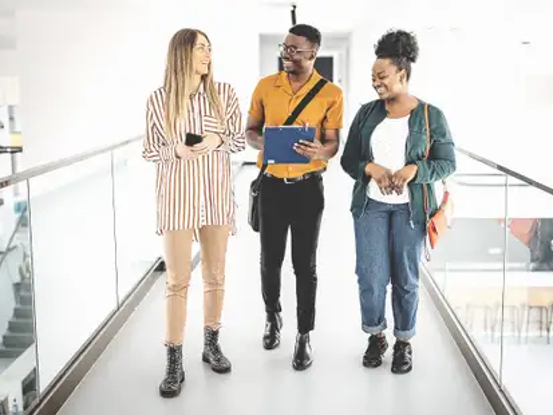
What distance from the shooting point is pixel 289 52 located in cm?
276

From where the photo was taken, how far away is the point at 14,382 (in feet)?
13.2

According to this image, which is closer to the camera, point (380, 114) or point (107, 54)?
point (380, 114)

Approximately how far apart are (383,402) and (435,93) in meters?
12.8

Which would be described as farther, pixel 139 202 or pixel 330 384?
pixel 139 202

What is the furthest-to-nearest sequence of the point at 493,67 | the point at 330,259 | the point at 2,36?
the point at 493,67 → the point at 2,36 → the point at 330,259

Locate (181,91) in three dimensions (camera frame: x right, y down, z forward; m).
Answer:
(-0.33, -0.40, 2.62)

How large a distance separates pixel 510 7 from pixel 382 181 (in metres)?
5.88

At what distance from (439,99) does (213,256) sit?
43.2 feet

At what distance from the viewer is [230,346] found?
3.32 m

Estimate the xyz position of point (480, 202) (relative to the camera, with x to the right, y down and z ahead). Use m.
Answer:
(3.97, -0.09, 14.47)

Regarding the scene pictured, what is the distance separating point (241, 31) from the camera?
12.4 meters

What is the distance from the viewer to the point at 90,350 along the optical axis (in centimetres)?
314

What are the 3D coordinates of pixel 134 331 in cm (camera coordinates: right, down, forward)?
(-66, 58, 355)

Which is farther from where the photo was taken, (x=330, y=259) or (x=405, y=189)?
(x=330, y=259)

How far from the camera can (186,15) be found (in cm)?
796

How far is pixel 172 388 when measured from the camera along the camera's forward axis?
9.04 ft

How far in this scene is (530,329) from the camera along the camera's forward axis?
16289 mm

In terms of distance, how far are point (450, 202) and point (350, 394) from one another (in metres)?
0.83

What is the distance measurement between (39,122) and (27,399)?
4425 mm

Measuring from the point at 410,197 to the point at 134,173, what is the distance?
3.43 meters

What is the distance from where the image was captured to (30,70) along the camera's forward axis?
22.1ft

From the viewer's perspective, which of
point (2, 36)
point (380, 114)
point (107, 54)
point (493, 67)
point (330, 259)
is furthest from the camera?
point (493, 67)
